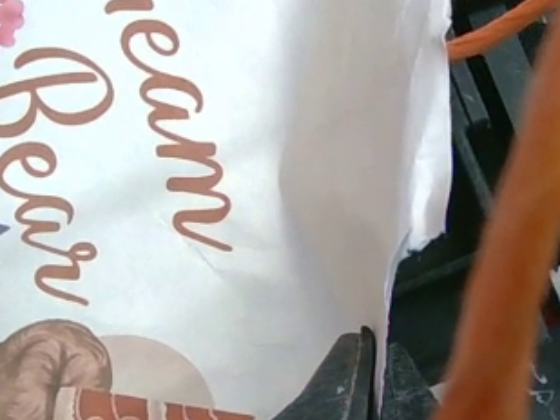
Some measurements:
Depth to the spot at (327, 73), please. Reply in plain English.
Roughly 13.2 cm from the viewpoint.
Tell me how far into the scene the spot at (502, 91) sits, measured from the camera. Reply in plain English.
Somewhere near 18.6 cm.
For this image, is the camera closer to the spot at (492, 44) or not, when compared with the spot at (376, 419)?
no
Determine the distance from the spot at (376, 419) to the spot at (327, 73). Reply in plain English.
My estimate is 5.8 cm.
